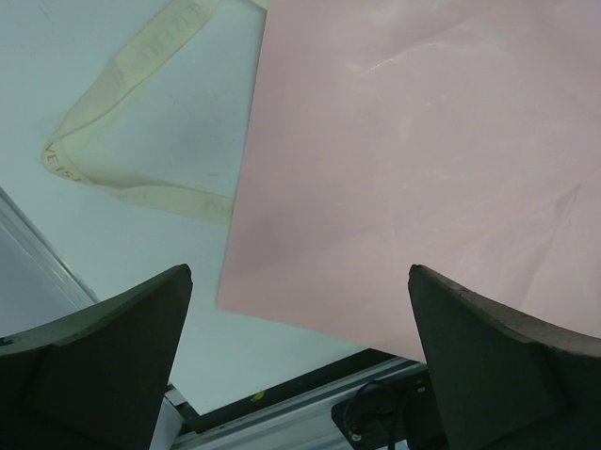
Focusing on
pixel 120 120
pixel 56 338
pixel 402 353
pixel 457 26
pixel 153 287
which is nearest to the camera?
pixel 56 338

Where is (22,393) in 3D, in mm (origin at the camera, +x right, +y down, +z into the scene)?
(-46, 28, 61)

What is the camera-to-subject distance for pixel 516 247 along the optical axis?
0.306 m

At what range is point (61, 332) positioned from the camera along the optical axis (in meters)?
0.080

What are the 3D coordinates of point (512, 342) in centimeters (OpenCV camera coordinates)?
(4.3, 2.4, 7.4)

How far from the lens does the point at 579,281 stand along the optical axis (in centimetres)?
31.3

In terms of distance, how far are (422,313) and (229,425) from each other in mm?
362

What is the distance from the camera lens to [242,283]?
336mm

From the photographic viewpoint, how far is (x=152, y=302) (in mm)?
112

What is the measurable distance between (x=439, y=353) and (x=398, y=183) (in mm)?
196

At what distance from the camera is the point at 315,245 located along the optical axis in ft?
1.040

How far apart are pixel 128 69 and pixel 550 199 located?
0.341 meters

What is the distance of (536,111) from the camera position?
26.7 cm

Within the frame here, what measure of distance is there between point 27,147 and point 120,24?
130 millimetres

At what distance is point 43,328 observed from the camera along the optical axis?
0.085m

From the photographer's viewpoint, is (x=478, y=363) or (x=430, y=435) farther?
(x=430, y=435)

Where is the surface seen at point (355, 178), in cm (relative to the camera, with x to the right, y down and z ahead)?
(4.4, -3.7, 29.4)

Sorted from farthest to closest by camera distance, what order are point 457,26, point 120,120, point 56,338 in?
point 120,120 → point 457,26 → point 56,338

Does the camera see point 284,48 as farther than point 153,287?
Yes

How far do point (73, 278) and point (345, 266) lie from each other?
25.6 centimetres

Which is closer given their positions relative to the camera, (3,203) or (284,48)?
(284,48)

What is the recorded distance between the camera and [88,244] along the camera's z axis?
0.333 meters

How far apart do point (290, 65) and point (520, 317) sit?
9.19 inches
